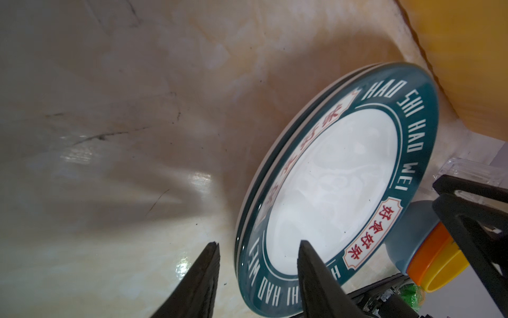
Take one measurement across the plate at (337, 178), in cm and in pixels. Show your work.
Physical span ≈ 17.0 cm
Edges: (247, 304), (418, 67)
Apparent span = √((418 - 247)² + (304 - 67)²) = 292 px
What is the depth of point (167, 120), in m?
0.082
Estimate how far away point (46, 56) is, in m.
0.058
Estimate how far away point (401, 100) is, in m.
0.123
